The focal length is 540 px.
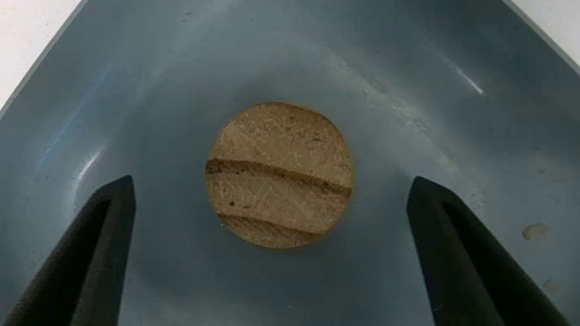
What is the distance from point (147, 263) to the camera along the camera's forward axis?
0.459ft

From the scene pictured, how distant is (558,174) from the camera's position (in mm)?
131

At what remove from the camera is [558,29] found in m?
0.140

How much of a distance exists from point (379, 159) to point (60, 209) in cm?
8.3

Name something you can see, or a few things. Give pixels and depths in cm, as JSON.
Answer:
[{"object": "dish", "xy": [518, 125], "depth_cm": 13.1}]

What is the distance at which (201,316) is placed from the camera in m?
0.140

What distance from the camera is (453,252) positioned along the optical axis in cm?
10.0

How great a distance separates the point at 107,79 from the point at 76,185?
0.095 feet

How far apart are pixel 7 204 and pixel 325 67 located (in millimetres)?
85

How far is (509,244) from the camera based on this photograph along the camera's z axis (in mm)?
137

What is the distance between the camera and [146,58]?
0.436 ft

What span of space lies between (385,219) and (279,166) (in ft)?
0.117

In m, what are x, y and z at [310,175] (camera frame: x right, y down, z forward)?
(0.004, 0.003, 0.117)

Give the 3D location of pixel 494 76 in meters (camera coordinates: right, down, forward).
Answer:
(0.045, -0.019, 0.128)

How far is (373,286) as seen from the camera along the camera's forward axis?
13.9 cm
